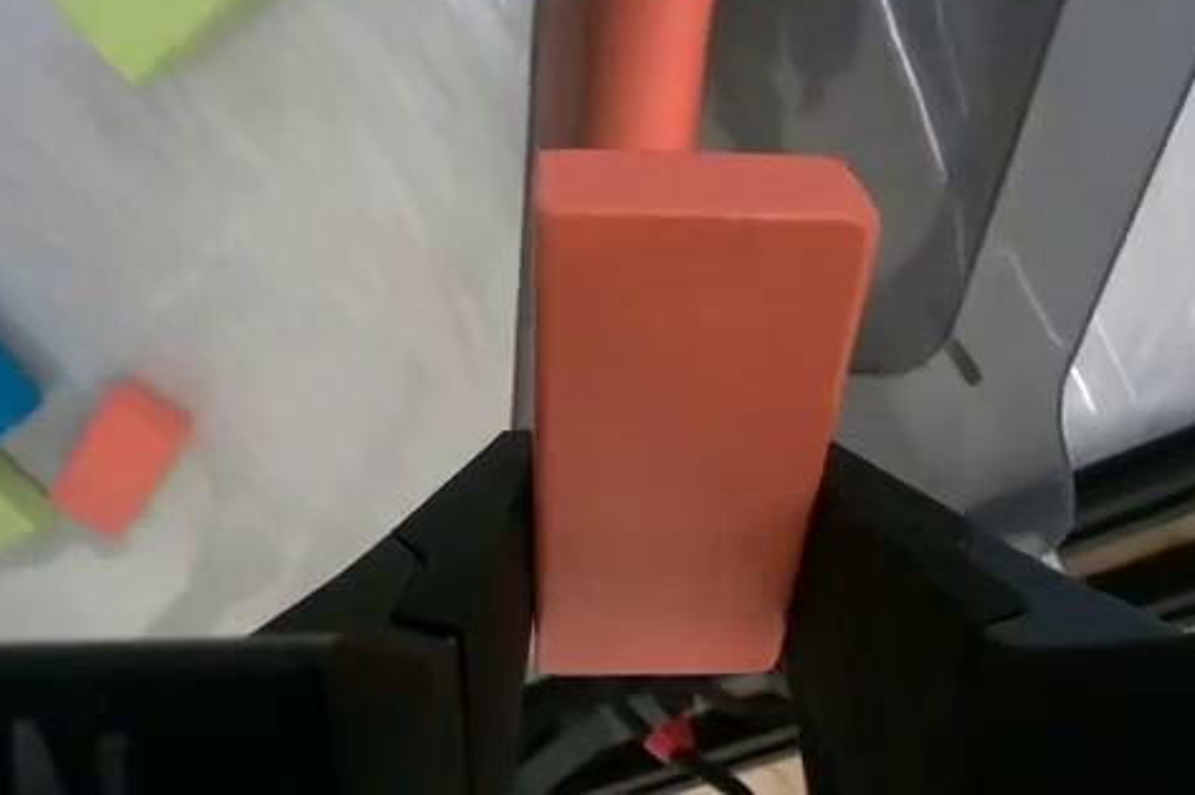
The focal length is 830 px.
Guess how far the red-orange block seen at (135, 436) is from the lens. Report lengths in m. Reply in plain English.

From the viewpoint of this photo, the red-orange block seen at (135, 436) is 0.300 m away.

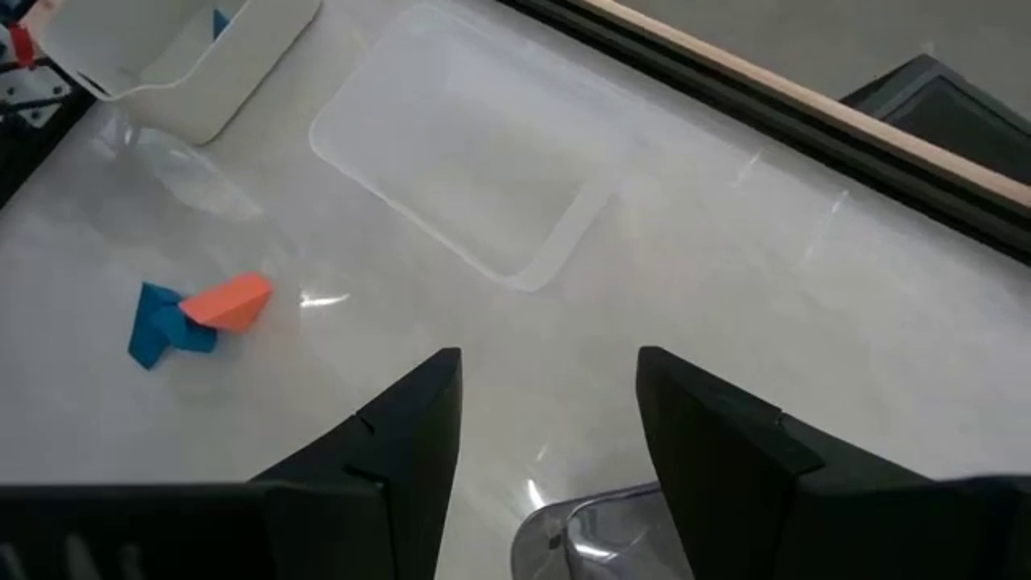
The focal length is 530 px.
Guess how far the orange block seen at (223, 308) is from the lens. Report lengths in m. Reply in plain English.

From the viewpoint of this photo, the orange block seen at (223, 308) is 0.370 m away.

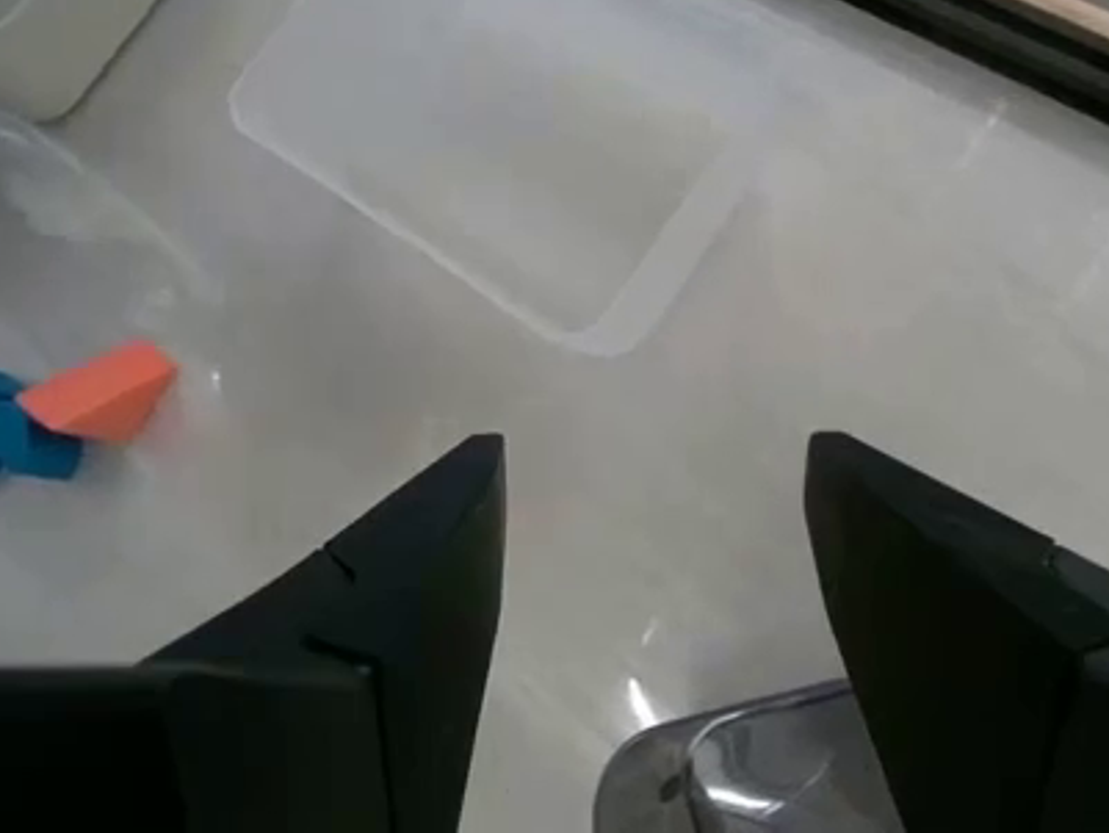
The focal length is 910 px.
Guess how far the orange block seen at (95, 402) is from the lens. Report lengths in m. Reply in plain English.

From the viewpoint of this photo, the orange block seen at (95, 402) is 0.371 m away.

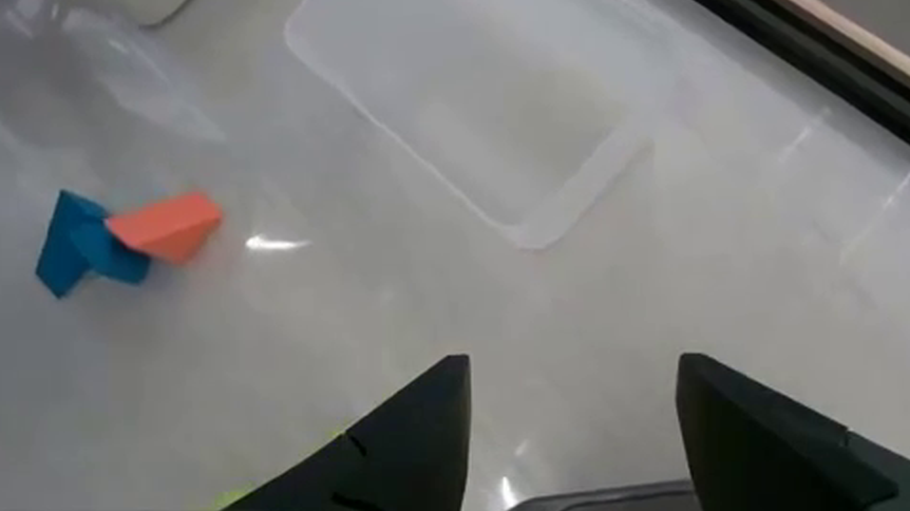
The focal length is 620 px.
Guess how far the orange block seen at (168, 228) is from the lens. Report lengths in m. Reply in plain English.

From the viewpoint of this photo, the orange block seen at (168, 228) is 0.360 m away.

